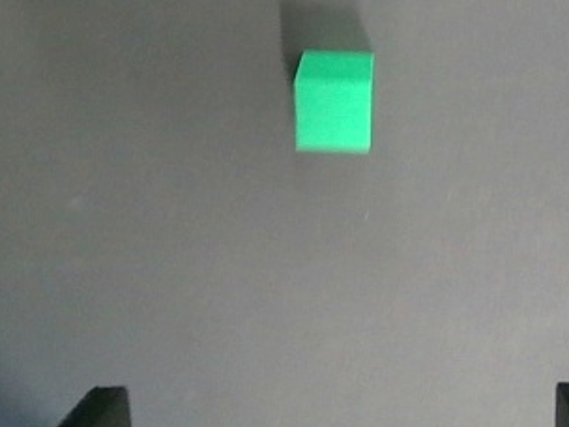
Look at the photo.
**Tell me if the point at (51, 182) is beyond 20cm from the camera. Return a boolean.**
true

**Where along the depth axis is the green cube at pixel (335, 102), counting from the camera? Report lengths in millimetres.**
I'd say 326mm.

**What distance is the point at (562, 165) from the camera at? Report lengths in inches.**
14.3in, roughly.

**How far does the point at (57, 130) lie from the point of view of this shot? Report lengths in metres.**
Looks like 0.392m.

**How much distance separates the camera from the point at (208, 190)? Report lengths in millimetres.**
The depth is 401mm.

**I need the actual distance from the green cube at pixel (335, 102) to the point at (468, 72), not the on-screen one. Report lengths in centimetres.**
Best guess: 7.1cm.

